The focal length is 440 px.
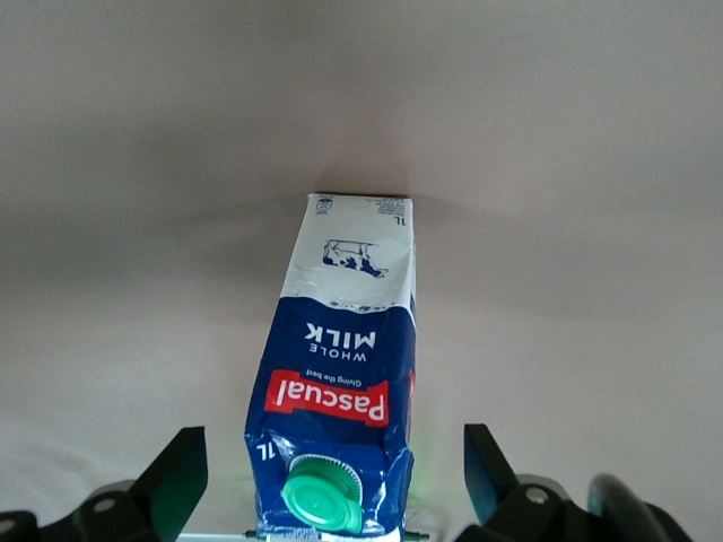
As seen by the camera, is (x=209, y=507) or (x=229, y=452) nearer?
(x=229, y=452)

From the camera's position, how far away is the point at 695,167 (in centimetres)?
29.5

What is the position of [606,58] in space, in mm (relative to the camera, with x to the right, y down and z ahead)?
(143, -127, 256)

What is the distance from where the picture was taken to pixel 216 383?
0.466 m

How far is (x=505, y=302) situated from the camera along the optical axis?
377 millimetres

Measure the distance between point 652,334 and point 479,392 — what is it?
0.553 feet

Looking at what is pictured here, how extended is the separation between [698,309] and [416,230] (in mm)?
257

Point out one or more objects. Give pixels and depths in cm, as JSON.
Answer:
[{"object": "milk", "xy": [345, 351], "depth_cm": 21.6}]

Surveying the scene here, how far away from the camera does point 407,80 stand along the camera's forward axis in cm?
26.9

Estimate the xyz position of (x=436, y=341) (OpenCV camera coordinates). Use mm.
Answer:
(68, 65, 411)

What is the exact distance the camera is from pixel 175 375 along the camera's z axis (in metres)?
0.461

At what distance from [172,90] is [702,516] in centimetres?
81.0

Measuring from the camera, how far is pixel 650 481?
0.549 m

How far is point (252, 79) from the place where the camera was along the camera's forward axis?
273 mm

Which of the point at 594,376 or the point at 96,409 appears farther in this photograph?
the point at 96,409

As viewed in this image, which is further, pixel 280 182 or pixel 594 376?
pixel 594 376

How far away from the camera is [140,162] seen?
0.312 metres

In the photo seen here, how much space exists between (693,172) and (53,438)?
2.389ft
